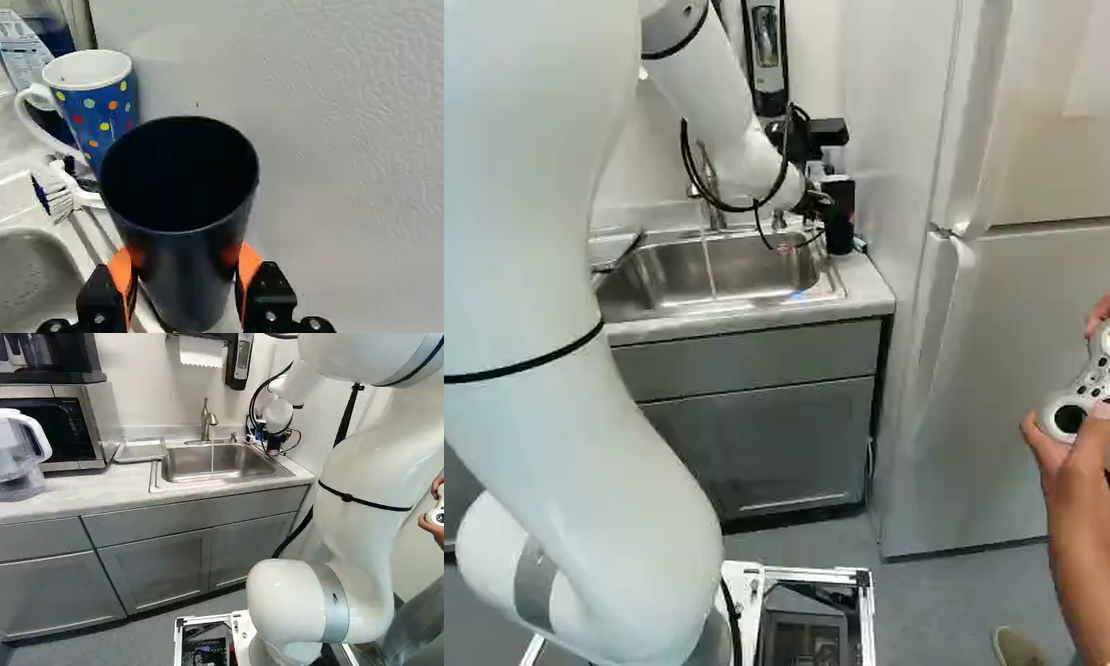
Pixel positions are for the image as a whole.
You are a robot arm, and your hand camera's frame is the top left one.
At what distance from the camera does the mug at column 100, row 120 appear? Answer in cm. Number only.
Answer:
26.5
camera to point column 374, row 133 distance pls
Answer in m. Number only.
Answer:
0.134
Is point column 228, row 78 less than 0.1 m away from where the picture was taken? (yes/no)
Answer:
no
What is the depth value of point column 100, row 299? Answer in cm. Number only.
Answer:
10.7
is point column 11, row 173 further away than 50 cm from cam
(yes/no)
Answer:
no
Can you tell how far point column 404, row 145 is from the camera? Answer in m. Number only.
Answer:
0.127
